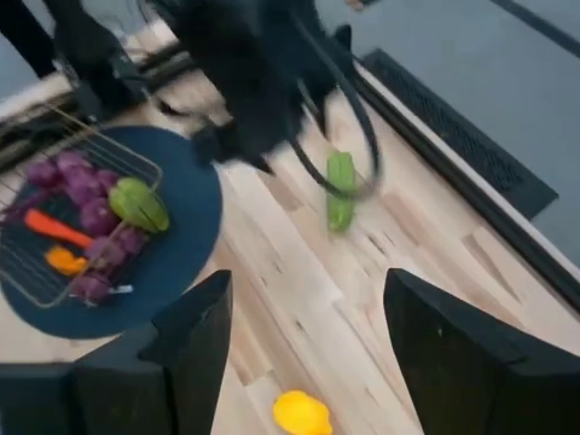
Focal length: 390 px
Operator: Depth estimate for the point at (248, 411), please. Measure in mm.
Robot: 484 millimetres.
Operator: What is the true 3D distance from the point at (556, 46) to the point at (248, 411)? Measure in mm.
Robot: 2087 millimetres.
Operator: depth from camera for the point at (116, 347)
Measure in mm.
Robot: 62 millimetres.
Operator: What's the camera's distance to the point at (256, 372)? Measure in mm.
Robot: 503 millimetres.
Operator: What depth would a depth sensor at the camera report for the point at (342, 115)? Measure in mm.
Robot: 669 millimetres.
